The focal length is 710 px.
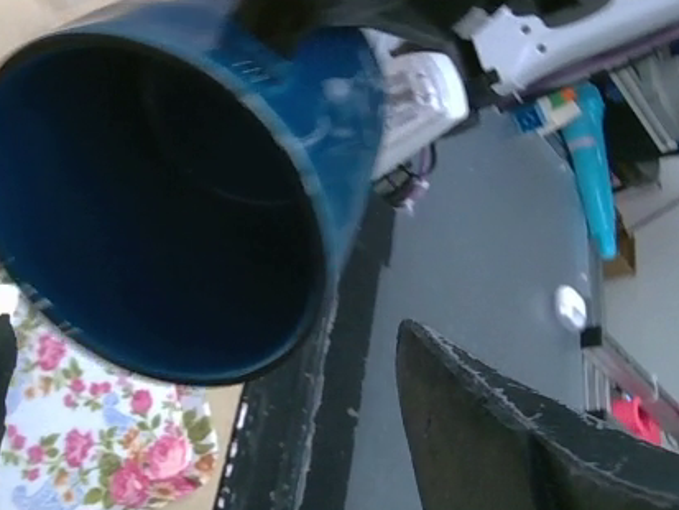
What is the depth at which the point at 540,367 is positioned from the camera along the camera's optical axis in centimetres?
83.8

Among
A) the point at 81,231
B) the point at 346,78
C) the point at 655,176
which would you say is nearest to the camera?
the point at 346,78

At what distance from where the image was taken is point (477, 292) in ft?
2.538

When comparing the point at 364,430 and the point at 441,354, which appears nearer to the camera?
the point at 441,354

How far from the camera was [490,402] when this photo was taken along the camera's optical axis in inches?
3.99

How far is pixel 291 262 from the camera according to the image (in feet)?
0.650

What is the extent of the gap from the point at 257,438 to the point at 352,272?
180mm

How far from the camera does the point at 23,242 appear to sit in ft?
0.551

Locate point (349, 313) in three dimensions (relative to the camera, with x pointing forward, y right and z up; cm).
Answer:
(58.9, 0.6, -4.7)

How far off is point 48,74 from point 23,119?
0.043 ft

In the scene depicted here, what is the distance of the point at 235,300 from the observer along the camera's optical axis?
19.4cm

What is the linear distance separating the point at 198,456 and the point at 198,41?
348 millimetres

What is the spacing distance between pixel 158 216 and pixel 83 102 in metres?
0.043

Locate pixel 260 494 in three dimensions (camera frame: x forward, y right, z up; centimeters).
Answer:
(46.8, -5.3, -15.7)

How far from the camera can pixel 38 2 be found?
0.424 m

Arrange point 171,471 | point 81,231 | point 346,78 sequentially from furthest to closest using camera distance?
point 171,471, point 81,231, point 346,78

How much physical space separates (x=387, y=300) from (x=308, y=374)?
13.0 cm

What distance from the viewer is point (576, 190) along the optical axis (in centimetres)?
109.2

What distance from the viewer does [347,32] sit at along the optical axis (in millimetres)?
174

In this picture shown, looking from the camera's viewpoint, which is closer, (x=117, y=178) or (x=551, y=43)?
(x=117, y=178)

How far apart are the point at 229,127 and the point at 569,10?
201 mm

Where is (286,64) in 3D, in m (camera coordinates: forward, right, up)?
(0.142, -0.011, 0.039)

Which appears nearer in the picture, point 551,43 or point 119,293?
point 119,293
